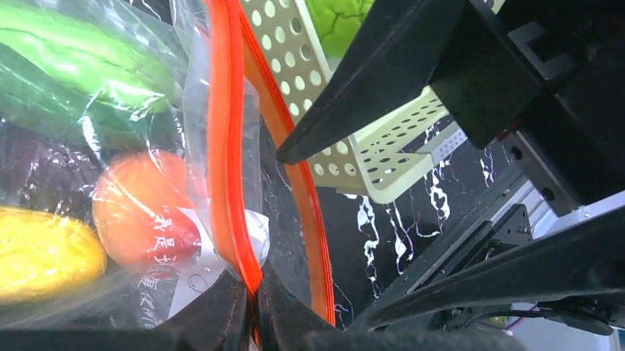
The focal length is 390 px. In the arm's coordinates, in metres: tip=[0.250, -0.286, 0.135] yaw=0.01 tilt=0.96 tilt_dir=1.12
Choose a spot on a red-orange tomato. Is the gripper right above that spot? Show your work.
Red-orange tomato: pixel (147, 232)
Going straight down, the gripper lands at: (184, 245)
Offset right in the picture ≈ -0.024 m
Offset up in the picture ≈ 0.009 m
Picture right, in the arm's axes = (cos(yaw), sin(yaw)) = (cos(0.01), sin(0.01)) = (1.000, 0.010)
Picture up, in the arm's axes = (-sin(yaw), cos(yaw)) = (-0.010, 1.000)
Move = offset right × picture right + offset up × picture up = -0.024 × (1.000, 0.010) + 0.009 × (-0.010, 1.000) = (-0.024, 0.009) m
Goal = tip + move = (0.250, -0.286) + (-0.024, 0.009) = (0.226, -0.277) m
Distance to move = √((-0.024)² + 0.009²) = 0.026 m
Lined up (within 0.02 m)? 0.026 ≥ 0.02, so no
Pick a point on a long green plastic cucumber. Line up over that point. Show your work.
Long green plastic cucumber: pixel (105, 67)
Going straight down, the gripper lands at: (184, 245)
Offset right in the picture ≈ -0.041 m
Offset up in the picture ≈ 0.084 m
Picture right, in the arm's axes = (cos(yaw), sin(yaw)) = (cos(0.01), sin(0.01)) = (1.000, 0.010)
Picture up, in the arm's axes = (-sin(yaw), cos(yaw)) = (-0.010, 1.000)
Move = offset right × picture right + offset up × picture up = -0.041 × (1.000, 0.010) + 0.084 × (-0.010, 1.000) = (-0.042, 0.084) m
Goal = tip + move = (0.250, -0.286) + (-0.042, 0.084) = (0.208, -0.202) m
Distance to move = √((-0.042)² + 0.084²) = 0.094 m
Lined up before moving (within 0.02 m)? 0.094 ≥ 0.02, so no
